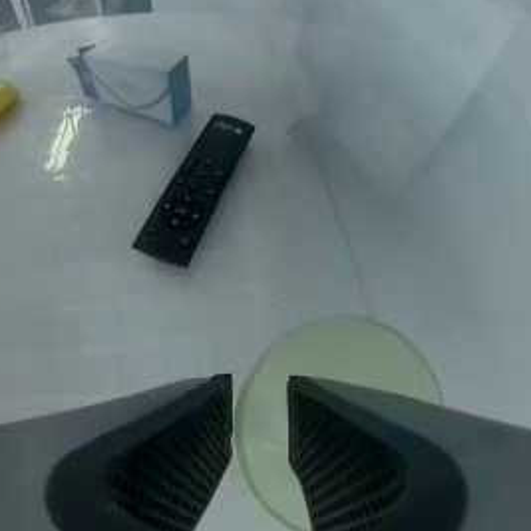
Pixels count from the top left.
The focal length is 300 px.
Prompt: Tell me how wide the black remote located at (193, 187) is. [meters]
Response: Approx. 0.042 m

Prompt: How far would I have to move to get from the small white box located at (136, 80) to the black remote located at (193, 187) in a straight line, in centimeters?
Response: Approx. 12.3 cm

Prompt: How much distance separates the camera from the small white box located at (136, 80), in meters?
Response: Approx. 0.245 m

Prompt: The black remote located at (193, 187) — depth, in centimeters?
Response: Approx. 22.9 cm

